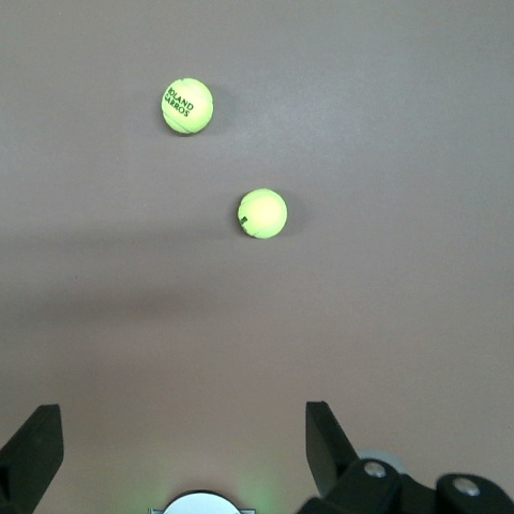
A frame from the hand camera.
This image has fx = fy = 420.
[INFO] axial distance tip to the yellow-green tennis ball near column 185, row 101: 38.4 centimeters
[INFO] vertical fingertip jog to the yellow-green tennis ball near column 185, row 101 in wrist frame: Up by 21.5 centimeters
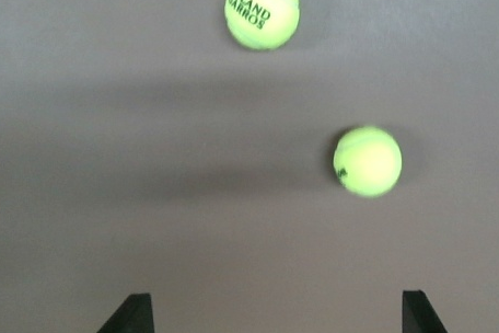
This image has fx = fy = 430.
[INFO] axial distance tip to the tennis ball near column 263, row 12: 21.7 centimeters
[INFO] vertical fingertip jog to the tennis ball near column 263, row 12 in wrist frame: Up by 14.9 centimeters
